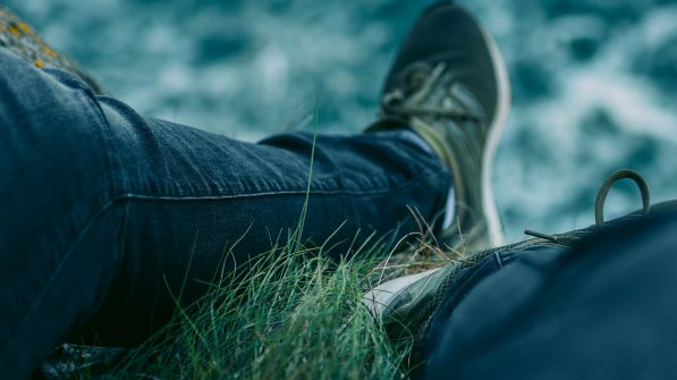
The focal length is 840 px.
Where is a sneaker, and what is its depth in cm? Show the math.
Position in the image: (454, 112)
Edge pixels: (434, 5), (477, 248)
Size in the image = sqrt((477 - 434)**2 + (248 - 5)**2) = 247 px
Actual size ~ 24.0 cm
Depth = focal length * actual size / size in the image = 840 * 24.0 / 247 = 81.6 cm
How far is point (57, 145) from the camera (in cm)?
35.9
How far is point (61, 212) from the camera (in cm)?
35.3
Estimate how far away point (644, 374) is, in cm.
24.5
